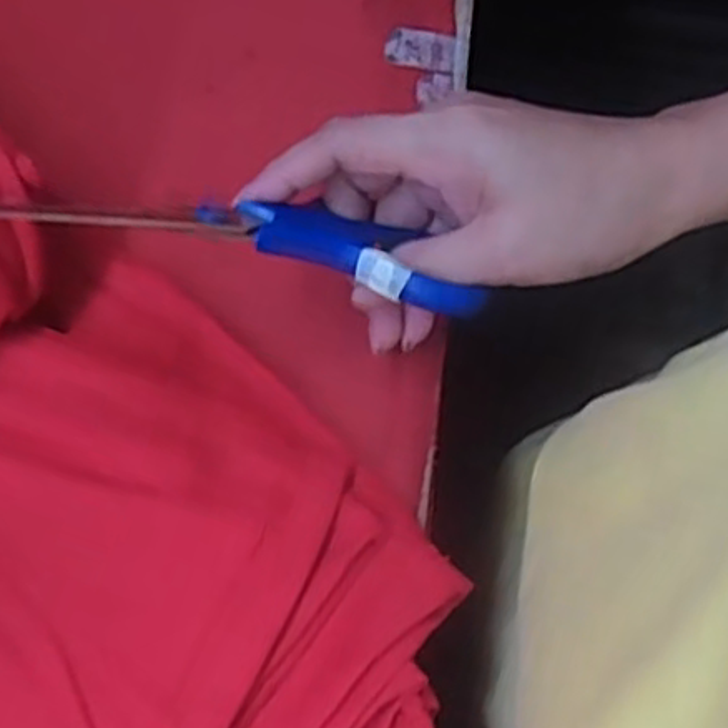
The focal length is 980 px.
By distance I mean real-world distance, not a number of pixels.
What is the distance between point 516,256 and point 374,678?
0.154 meters

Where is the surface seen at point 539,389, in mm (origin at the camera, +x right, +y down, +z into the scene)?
(99, 15, 558)

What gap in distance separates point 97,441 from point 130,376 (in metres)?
0.030

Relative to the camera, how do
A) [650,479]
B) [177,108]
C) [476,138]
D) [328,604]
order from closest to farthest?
[650,479], [476,138], [328,604], [177,108]

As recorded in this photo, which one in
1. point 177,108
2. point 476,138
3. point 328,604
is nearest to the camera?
point 476,138

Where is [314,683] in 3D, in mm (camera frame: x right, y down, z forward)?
(-17, 113, 337)

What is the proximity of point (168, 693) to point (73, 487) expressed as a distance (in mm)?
78

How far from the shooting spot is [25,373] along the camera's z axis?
1.119 feet

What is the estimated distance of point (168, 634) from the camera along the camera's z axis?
1.080ft

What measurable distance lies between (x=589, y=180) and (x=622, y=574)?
134 mm

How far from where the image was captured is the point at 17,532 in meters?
0.326

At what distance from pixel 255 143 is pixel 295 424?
0.132 metres

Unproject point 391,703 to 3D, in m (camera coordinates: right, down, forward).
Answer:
(0.010, 0.119, 0.336)

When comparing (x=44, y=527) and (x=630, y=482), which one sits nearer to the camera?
(x=630, y=482)

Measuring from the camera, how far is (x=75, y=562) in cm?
32.8

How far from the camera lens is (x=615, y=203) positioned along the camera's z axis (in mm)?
325

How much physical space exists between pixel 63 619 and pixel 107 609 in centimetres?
1.5

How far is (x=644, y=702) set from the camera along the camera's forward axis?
0.728ft

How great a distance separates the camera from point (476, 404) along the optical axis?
0.561 metres

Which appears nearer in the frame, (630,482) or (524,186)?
(630,482)

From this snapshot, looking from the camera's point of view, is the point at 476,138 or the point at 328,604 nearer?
the point at 476,138

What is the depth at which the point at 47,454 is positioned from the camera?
33.3cm

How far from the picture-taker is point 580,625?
263 mm
